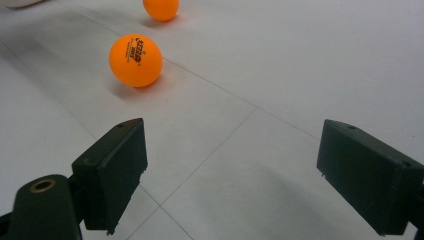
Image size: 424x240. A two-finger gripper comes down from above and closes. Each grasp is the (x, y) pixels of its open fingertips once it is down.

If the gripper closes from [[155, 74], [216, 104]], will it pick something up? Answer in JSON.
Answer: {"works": false, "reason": "finger_hits_object"}

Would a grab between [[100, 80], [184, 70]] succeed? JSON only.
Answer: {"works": true}

